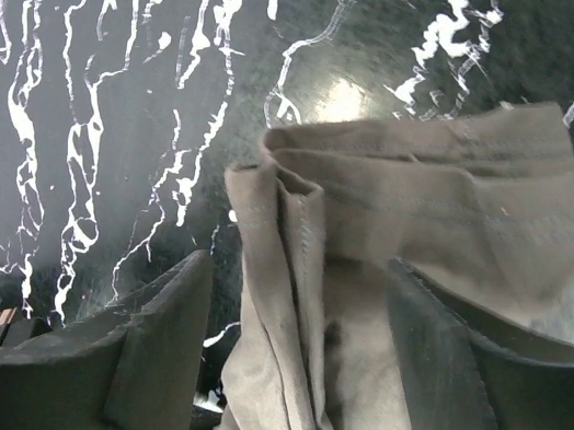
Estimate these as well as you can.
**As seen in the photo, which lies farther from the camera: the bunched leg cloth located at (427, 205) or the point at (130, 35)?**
the point at (130, 35)

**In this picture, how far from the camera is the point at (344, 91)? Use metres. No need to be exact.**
0.17 metres

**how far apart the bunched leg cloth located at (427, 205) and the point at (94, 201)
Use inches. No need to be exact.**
7 inches

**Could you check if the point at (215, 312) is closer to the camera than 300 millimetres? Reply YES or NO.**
YES

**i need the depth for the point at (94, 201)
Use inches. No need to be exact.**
10 inches

